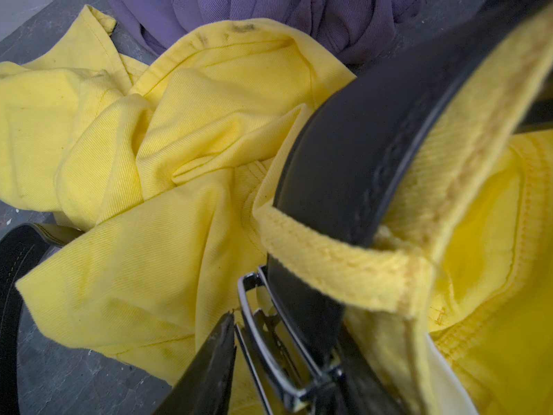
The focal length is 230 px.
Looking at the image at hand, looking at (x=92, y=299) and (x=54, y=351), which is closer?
(x=92, y=299)

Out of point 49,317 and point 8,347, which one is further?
point 8,347

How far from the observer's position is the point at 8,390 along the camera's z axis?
8.58 inches

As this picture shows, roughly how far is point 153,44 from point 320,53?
0.218 m

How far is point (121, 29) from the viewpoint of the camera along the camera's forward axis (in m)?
0.299

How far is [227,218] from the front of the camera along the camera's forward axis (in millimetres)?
159

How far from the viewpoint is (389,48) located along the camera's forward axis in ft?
0.764

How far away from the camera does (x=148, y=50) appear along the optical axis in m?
0.271

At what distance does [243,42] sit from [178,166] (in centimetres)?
10.7

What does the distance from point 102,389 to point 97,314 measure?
107mm

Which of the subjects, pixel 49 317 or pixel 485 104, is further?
pixel 49 317

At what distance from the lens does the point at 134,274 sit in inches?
5.92

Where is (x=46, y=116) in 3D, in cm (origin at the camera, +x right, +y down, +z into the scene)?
(-22.3, -8.3, 22.0)

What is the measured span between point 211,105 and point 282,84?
0.199 feet

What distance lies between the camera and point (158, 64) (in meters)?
0.223

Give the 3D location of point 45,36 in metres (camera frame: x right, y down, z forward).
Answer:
(-0.331, -0.230, 0.323)

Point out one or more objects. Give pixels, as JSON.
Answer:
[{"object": "black belt", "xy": [358, 144]}]

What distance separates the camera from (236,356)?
0.239 ft
